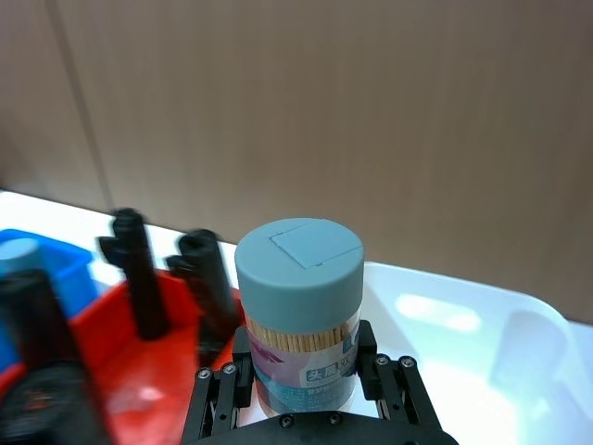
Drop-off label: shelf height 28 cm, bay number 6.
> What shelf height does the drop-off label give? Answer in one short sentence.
The label gives a shelf height of 28 cm.
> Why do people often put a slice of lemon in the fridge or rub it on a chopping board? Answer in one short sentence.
Lemon helps get rid of unpleasant smells.
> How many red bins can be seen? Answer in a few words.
Just one red bin.
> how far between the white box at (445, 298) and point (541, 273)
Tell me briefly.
Just about 18.2 centimeters.
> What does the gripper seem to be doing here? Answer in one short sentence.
It seems to be picking up or moving a small container of toothpicks.
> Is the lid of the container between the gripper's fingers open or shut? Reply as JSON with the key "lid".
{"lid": "shut"}
